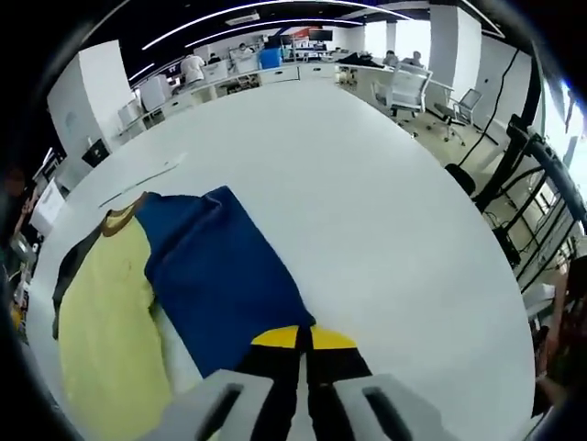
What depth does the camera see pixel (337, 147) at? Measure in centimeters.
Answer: 27.2cm
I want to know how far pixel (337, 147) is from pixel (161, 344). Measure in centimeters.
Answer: 33.3cm
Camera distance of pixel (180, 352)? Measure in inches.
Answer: 4.7in
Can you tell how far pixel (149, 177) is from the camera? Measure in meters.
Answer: 0.296m
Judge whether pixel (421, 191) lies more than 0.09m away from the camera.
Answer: yes
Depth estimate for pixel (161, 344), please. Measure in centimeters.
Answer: 11.9cm
